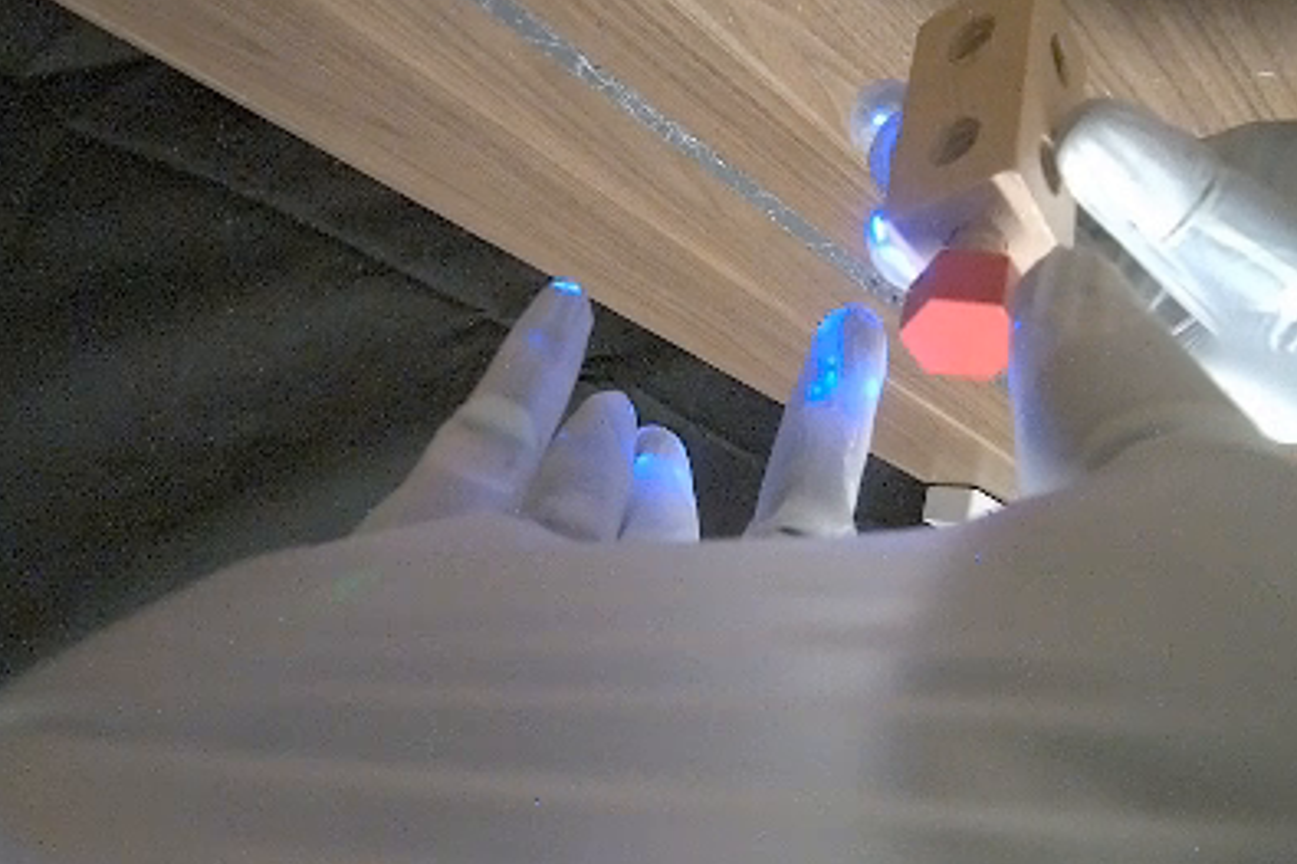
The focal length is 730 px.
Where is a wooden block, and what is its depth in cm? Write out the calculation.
Position in the image: (980, 195)
Edges: (909, 108), (1060, 116)
Apparent span = √((1060 - 909)² + (116 - 108)²) = 151 px
Physical span ≈ 3.1 cm
Distance from the camera = focal length × physical span / apparent span = 730 × 3.1 / 151 = 15.0 cm
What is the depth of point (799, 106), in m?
0.353
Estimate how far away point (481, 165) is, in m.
0.481
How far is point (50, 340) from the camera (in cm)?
45.3
